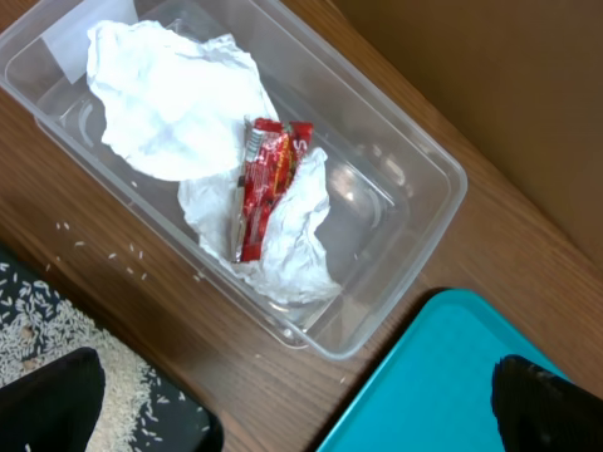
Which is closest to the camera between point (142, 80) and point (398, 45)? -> Closer: point (142, 80)
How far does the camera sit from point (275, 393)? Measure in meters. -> 0.359 m from the camera.
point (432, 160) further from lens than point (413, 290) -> No.
